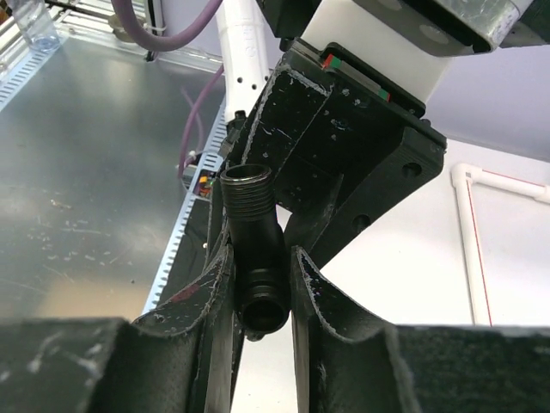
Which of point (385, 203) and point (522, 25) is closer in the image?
point (522, 25)

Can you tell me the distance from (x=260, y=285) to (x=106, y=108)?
58.3cm

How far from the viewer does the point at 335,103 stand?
0.441 feet

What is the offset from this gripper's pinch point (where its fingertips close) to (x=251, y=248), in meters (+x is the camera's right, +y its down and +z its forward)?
(-0.006, -0.005, -0.016)

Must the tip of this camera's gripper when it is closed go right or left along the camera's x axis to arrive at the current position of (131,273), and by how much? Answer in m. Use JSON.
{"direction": "left", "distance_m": 0.189}

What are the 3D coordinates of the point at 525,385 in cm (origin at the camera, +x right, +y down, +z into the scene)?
(2.3, 1.6, 3.1)

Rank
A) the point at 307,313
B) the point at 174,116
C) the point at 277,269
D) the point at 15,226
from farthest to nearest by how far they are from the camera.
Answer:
1. the point at 174,116
2. the point at 15,226
3. the point at 277,269
4. the point at 307,313

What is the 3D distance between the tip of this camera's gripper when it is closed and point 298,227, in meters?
0.04

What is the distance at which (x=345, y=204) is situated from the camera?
0.15 metres

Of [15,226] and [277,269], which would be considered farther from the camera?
[15,226]

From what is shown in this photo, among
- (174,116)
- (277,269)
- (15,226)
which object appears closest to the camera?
(277,269)

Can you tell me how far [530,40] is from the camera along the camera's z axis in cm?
9.6

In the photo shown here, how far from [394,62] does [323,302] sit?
0.10 metres

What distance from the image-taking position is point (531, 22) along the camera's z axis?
9.0cm

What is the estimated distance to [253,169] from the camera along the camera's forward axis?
137 millimetres

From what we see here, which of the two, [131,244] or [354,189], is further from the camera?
[131,244]

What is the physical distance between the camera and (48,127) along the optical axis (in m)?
0.55

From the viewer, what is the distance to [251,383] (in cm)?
40.6

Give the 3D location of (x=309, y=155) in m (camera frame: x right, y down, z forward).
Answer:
(0.017, -0.026, 0.161)

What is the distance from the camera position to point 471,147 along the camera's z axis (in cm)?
70.0

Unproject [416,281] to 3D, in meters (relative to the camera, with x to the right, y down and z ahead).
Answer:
(0.217, 0.111, 0.515)

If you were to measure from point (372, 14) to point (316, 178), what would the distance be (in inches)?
3.03

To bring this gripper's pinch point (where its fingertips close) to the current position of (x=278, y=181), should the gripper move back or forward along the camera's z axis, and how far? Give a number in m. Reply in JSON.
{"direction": "forward", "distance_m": 0.034}

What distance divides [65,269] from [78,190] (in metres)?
0.13

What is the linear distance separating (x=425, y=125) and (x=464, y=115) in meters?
0.71

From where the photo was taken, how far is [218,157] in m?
0.58

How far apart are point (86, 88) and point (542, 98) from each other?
884mm
